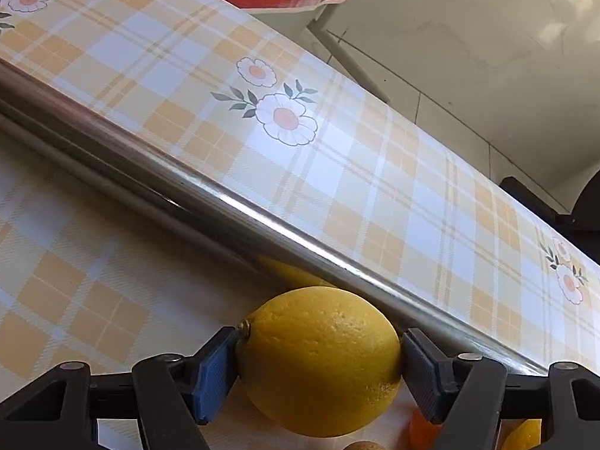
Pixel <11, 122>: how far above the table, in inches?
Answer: 0.6
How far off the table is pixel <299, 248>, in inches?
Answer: 1.1
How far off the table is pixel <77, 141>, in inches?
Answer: 0.9
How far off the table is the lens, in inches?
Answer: 6.7
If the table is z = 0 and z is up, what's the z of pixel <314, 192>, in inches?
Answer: 0.0
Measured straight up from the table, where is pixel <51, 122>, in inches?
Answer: 0.9
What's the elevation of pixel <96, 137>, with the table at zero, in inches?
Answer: 1.0
